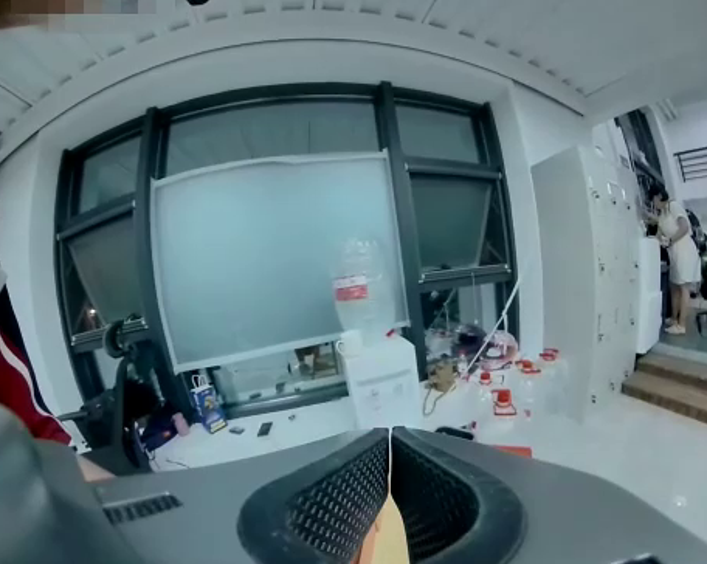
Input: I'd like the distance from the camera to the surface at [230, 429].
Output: 121.7 cm
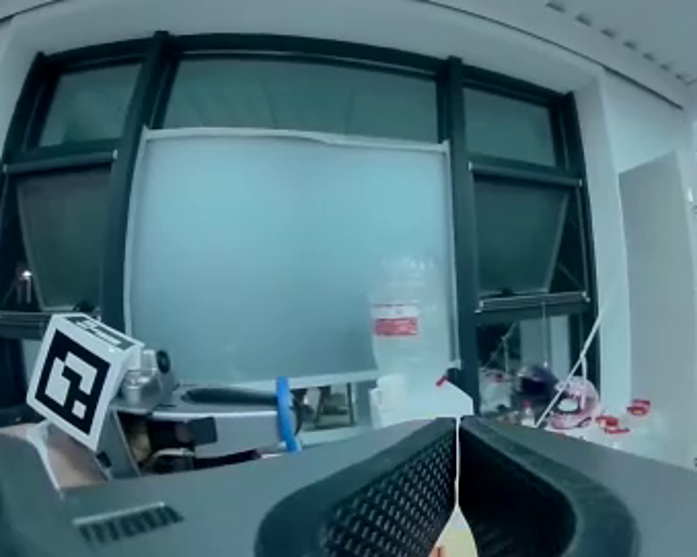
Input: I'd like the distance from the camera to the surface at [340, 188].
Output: 153.2 cm
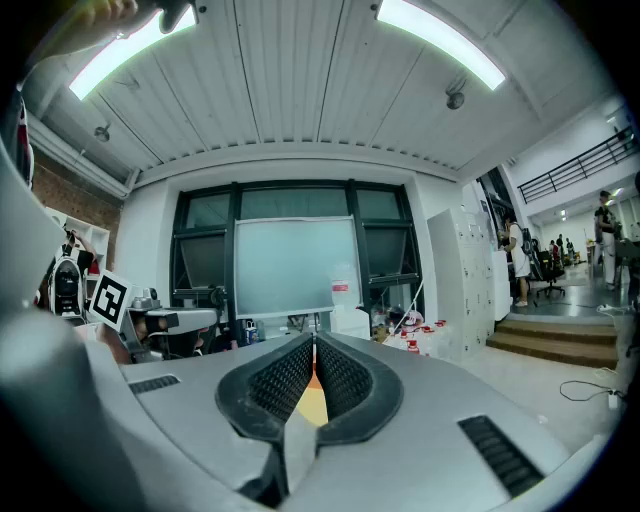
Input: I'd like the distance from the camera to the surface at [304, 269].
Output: 185.3 cm
